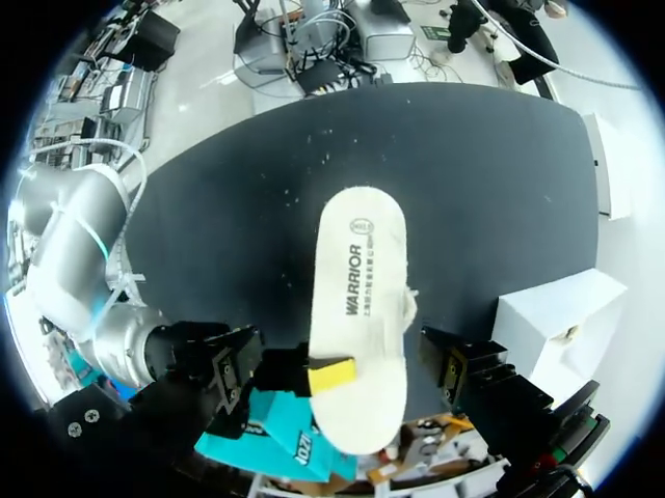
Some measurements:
Estimate depth: the insole seen at 358,301. No need to be exact. Spell it out.
Sixteen centimetres.
Work out how far the spot at pixel 402,387 is from the camera's viewpoint. No need to be exact. Spell it out.
Fifteen centimetres.
please estimate depth for the spot at pixel 176,193
No need to be exact. Spell it out.
Thirty-one centimetres.
In terms of depth, which comes first from the camera: the spot at pixel 393,397 or the spot at pixel 454,203?
The spot at pixel 393,397.
I need to know which is nearer the camera, the spot at pixel 442,194 or the spot at pixel 171,310.
The spot at pixel 442,194.
